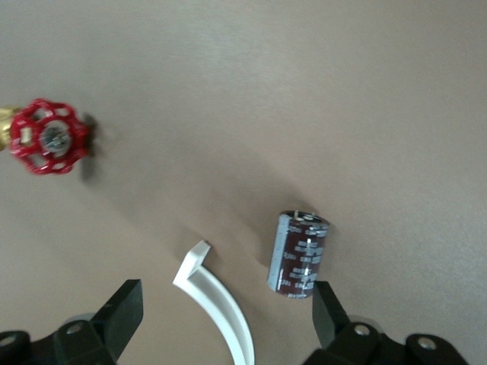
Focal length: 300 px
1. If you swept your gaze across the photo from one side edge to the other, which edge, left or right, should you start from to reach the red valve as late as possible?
right
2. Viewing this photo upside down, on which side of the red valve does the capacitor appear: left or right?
left
